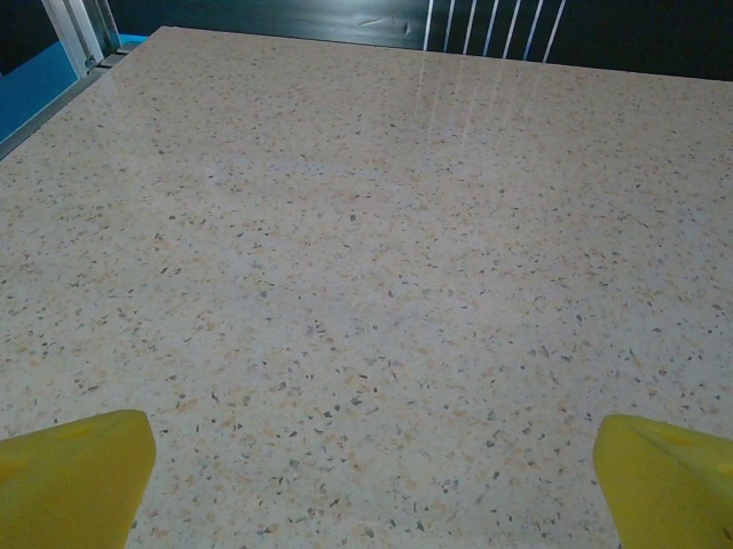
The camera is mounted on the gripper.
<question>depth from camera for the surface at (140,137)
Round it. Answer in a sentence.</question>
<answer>The camera sees the surface at (140,137) at a depth of 0.30 meters.</answer>
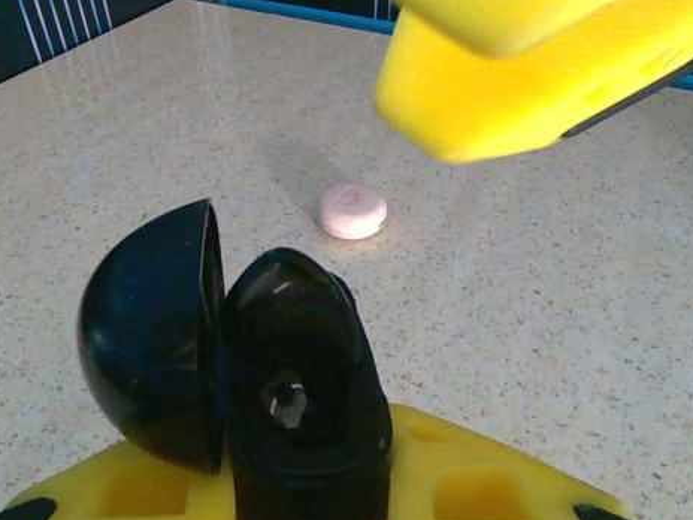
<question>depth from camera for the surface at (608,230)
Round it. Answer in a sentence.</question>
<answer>The camera sees the surface at (608,230) at a depth of 0.41 meters.</answer>
